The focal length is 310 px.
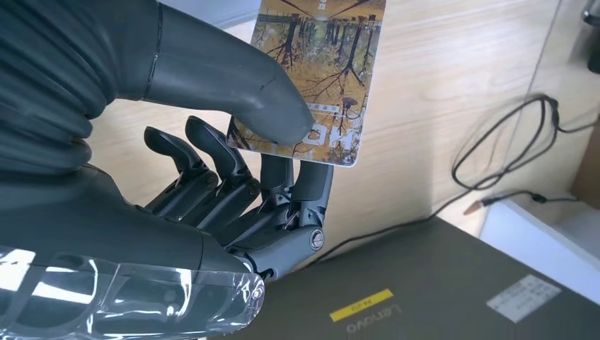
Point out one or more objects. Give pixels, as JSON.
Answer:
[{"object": "card", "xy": [321, 78]}]

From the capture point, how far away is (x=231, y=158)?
0.156 m
